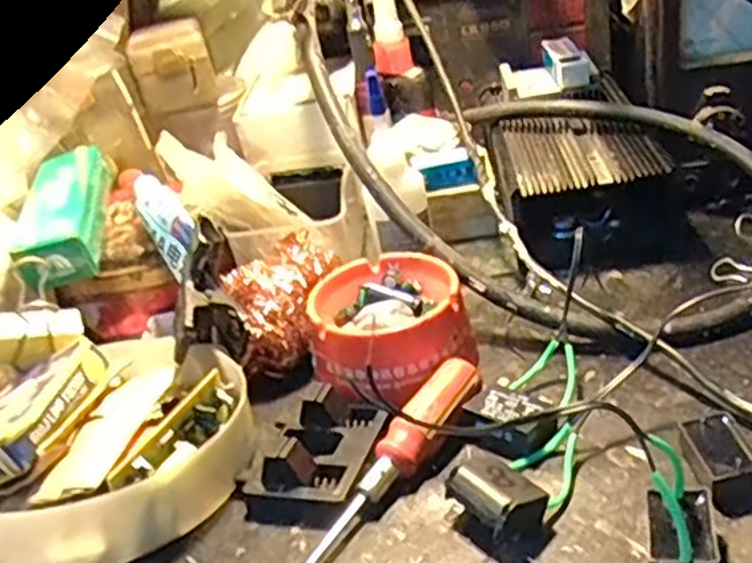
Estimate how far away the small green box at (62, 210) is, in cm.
46.2
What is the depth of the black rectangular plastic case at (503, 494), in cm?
31.9
